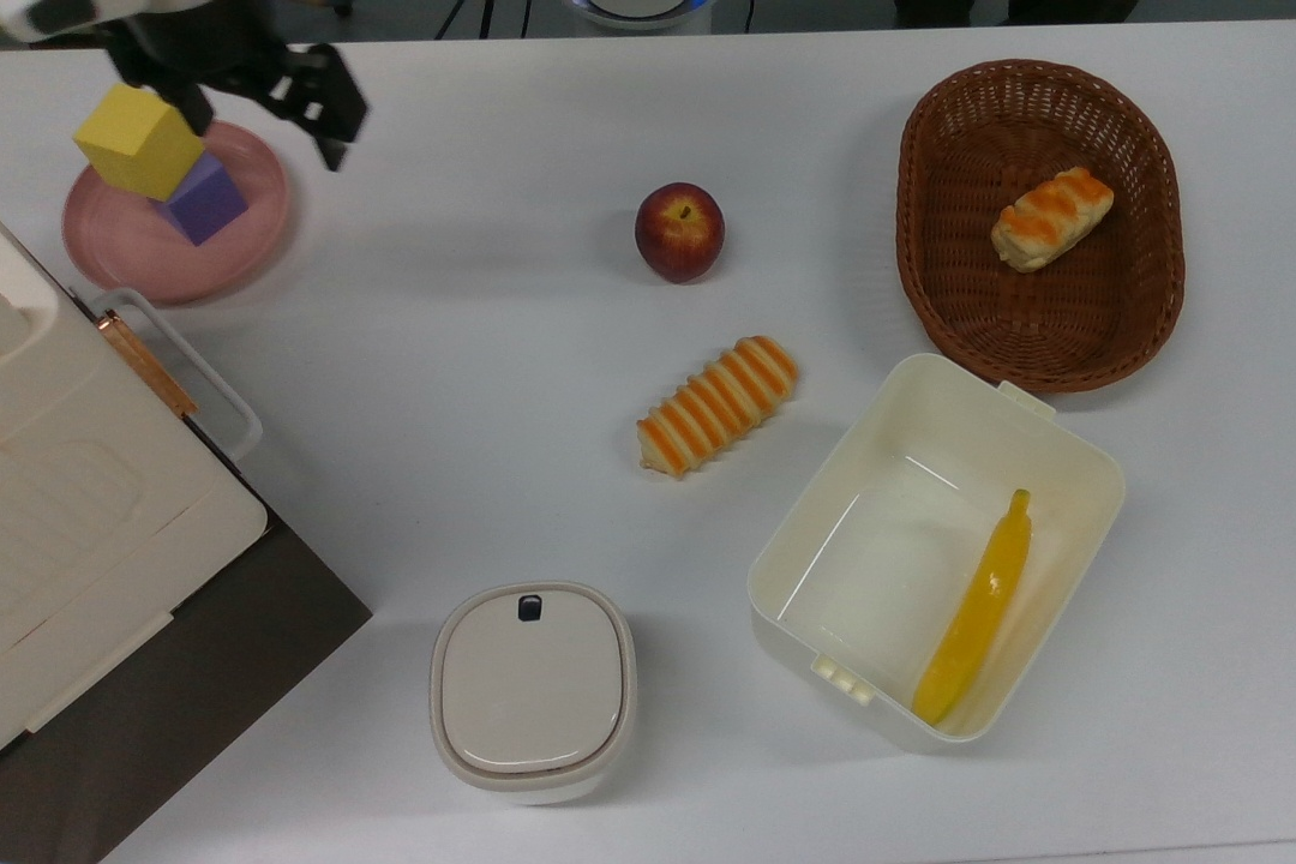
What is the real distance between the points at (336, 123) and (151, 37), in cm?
10.7
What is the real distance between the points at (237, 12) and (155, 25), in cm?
4.0
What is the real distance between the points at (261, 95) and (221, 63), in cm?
4.4
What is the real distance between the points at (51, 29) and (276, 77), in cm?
12.1
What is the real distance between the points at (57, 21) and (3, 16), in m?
0.022
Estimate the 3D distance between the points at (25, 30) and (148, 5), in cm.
5.6
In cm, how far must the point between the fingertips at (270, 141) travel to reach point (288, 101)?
7.3
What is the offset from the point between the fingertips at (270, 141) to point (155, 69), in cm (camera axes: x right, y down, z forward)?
-5.1, -3.1, -4.8
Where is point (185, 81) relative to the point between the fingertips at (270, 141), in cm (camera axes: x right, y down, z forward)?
-1.9, -1.5, -7.5
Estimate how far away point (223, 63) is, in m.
0.585
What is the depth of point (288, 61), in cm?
61.4
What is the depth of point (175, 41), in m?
0.563
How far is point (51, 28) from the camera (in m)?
0.517
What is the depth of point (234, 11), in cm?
56.3
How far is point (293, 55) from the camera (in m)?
0.615
